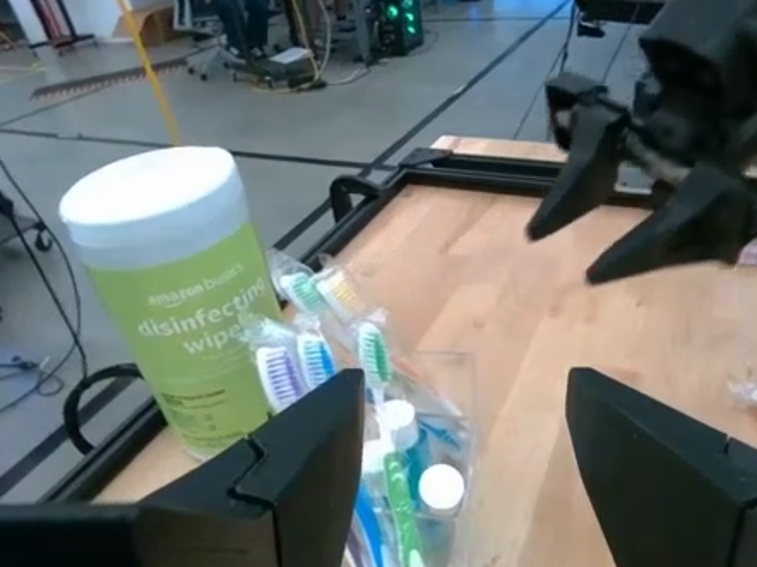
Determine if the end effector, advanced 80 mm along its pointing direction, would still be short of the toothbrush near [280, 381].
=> yes
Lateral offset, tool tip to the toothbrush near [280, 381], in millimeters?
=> left 72
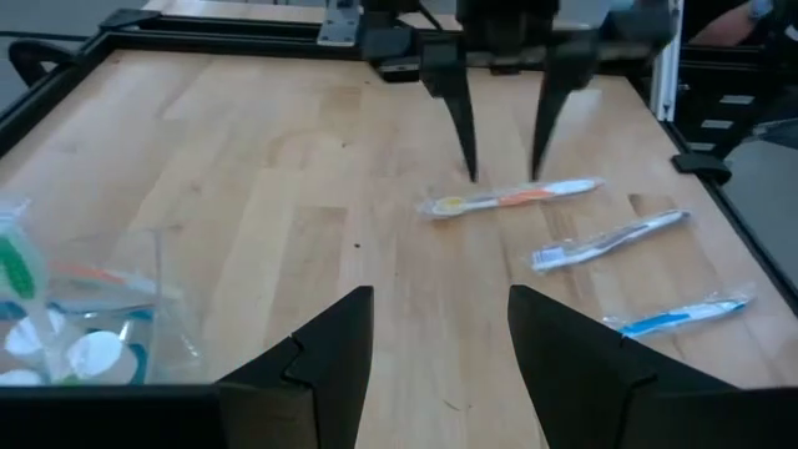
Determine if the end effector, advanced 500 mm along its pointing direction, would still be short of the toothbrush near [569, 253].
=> no
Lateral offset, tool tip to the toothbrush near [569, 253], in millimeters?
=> right 132
